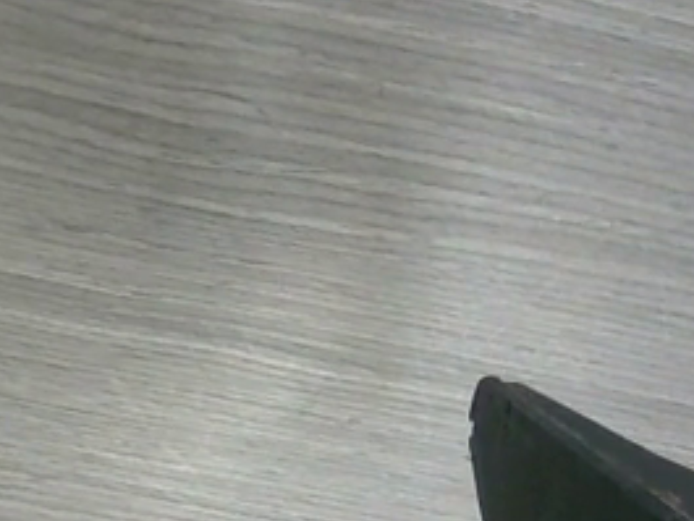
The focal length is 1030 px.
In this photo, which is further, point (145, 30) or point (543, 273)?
point (543, 273)

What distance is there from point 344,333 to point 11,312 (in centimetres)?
8.5

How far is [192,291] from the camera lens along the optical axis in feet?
0.844

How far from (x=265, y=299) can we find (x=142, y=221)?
0.121ft

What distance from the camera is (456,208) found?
0.265 metres

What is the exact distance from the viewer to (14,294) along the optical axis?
250 millimetres

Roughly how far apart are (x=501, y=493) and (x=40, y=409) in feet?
0.495

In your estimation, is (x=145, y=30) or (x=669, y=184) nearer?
(x=145, y=30)

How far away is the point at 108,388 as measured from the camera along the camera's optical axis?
258 mm

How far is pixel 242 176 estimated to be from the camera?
0.254 metres

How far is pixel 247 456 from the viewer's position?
268mm

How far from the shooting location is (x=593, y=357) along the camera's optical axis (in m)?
0.279

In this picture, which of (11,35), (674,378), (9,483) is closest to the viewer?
(11,35)

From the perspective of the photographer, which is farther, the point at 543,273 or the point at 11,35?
the point at 543,273

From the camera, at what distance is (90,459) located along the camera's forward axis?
261 mm

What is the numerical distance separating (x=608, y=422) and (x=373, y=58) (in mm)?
115

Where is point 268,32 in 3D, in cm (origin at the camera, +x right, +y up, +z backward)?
(-1.9, 5.5, -24.9)

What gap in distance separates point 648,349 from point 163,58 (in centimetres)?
14.6

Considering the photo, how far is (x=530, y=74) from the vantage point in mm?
262

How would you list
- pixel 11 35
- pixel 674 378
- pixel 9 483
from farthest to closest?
pixel 674 378
pixel 9 483
pixel 11 35

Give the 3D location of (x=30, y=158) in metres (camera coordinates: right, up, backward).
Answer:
(-0.077, 0.025, -0.244)

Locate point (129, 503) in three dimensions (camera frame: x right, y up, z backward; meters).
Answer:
(-0.057, -0.064, -0.265)

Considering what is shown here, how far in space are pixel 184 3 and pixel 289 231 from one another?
0.200ft
